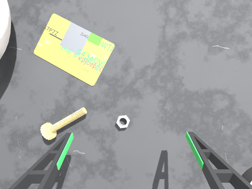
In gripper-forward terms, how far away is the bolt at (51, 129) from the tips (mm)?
37 millimetres forward.
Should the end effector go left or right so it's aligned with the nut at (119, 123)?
Hmm, left.
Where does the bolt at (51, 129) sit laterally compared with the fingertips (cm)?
Approximately 8.6 centimetres to the left.
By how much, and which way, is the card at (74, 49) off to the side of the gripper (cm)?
It comes to 6.4 centimetres to the left.
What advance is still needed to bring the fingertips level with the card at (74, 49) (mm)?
Approximately 84 millimetres.
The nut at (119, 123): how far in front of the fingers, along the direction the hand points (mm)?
Approximately 38 millimetres.
